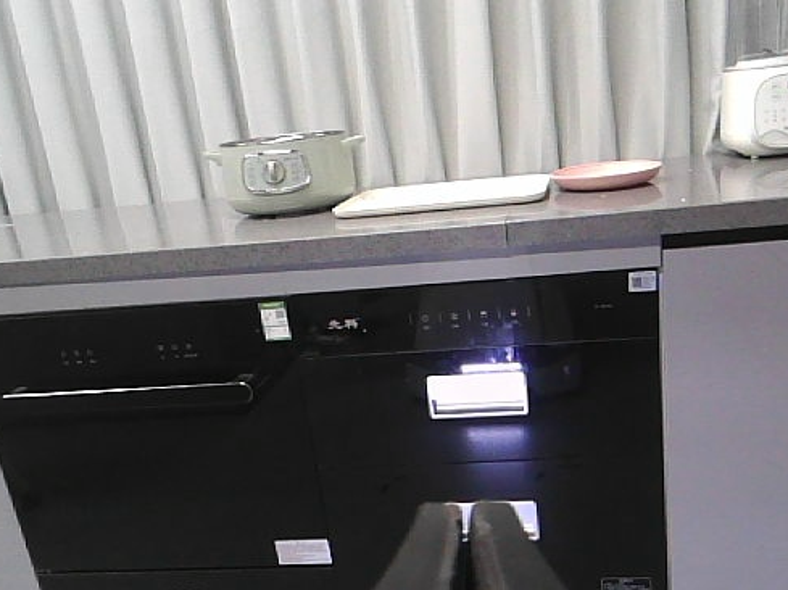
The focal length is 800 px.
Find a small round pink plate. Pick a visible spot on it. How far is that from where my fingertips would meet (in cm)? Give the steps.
Where the fingertips would meet: pixel (466, 562), depth ≈ 12.0 cm
Small round pink plate: pixel (601, 176), depth ≈ 134.6 cm
Forward = object depth − fingertip depth = 134.6 − 12.0 = 122.6 cm
Right of the fingertips ≈ 22.9 cm
Down from the fingertips ≈ -34.4 cm
Distance = √(forward² + right² + down²) = √(122.6² + 22.9² + (-34.4)²) = 129.4 cm
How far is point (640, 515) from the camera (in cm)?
134.8
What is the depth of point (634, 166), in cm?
148.5
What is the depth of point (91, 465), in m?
1.436
